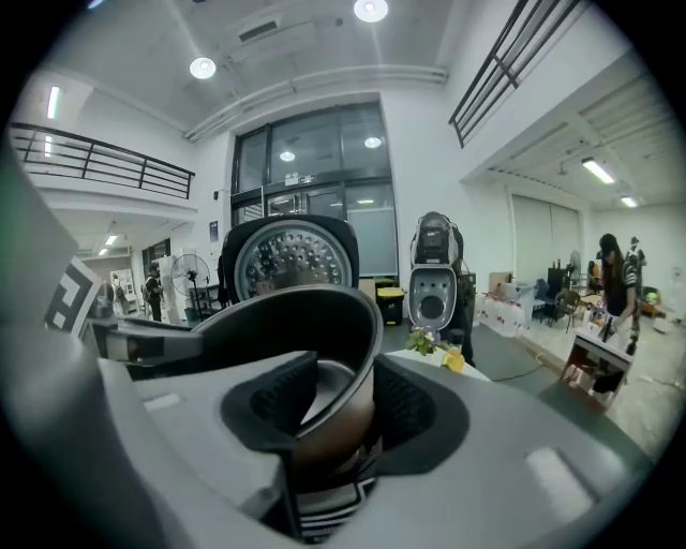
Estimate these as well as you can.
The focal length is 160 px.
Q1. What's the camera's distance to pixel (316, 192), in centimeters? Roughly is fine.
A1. 288cm

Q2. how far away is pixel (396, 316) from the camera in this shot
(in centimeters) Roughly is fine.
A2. 238cm

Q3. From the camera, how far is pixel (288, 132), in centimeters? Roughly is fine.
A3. 281cm

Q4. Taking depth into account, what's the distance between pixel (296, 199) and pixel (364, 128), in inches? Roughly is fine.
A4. 82in

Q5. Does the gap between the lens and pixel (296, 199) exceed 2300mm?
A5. yep

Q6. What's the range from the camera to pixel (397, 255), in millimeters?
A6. 2815mm

